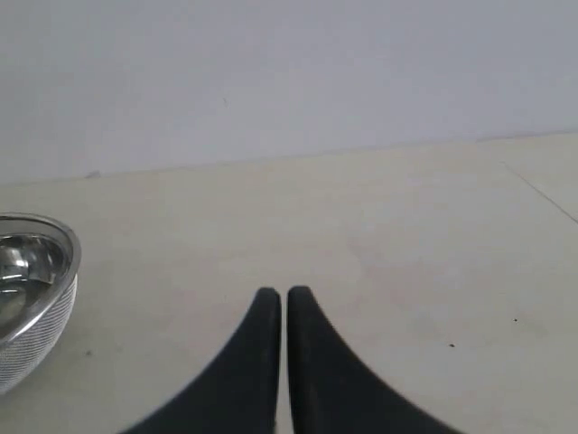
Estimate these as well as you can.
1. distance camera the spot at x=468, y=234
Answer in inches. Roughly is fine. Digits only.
20
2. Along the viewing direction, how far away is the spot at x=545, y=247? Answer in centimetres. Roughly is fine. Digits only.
47
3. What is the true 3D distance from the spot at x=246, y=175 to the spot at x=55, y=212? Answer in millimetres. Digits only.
259
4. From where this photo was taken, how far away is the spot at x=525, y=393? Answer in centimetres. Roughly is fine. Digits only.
32
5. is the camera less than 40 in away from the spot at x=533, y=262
yes
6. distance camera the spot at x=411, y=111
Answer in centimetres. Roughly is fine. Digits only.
69
